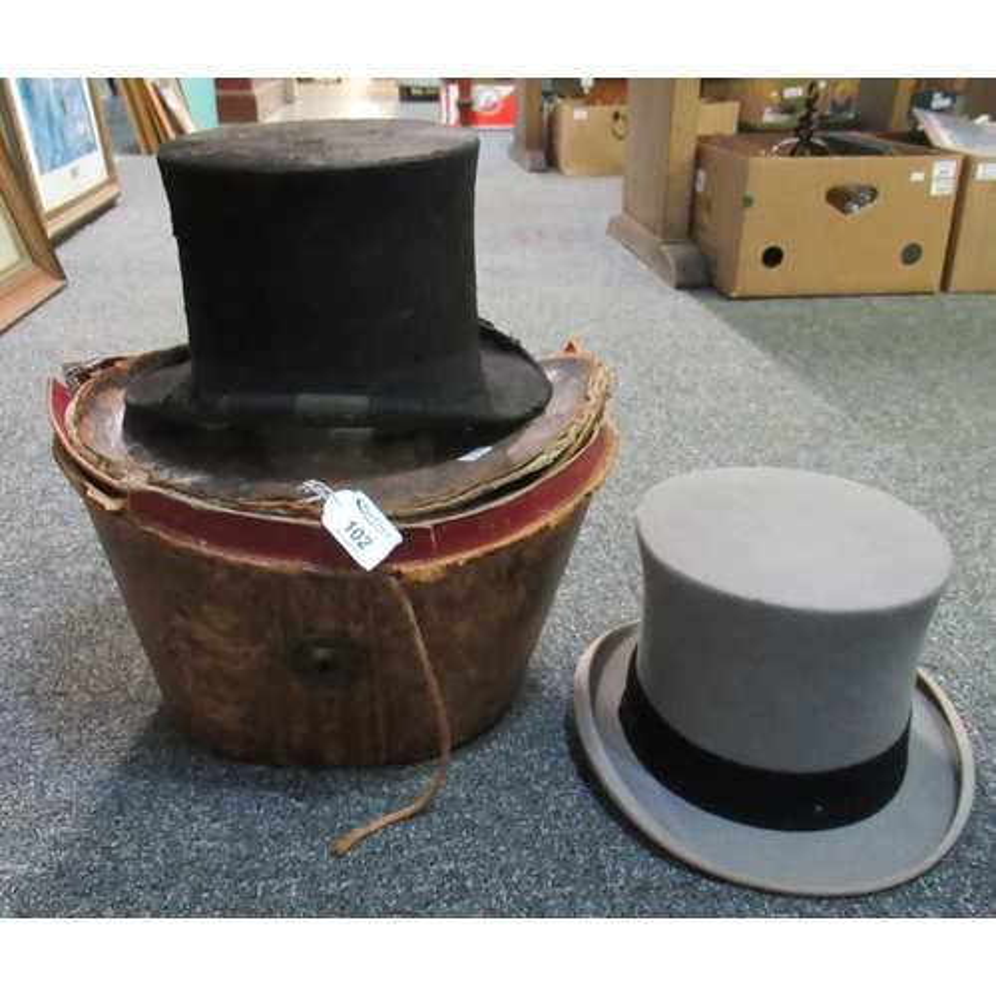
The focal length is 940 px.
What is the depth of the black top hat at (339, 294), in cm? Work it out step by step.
Edge pixels: (126, 389), (551, 389)
Actual span ≈ 35.8 cm
Span in pixels = 551 − 126 = 425 px
Distance from the camera = focal length × actual span / span in pixels = 940 × 35.8 / 425 = 79.2 cm
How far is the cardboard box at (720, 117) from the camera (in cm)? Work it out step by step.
Edge pixels: (697, 117), (739, 117)
Actual span ≈ 16.3 cm
Span in pixels = 739 − 697 = 42 px
Distance from the camera = focal length × actual span / span in pixels = 940 × 16.3 / 42 = 364.8 cm
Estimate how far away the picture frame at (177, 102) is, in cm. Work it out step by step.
Edge pixels: (162, 78), (187, 134)
Actual span ≈ 28.2 cm
Span in pixels = √((187 − 162)² + (134 − 78)²) = 61 px
Distance from the camera = focal length × actual span / span in pixels = 940 × 28.2 / 61 = 434.6 cm
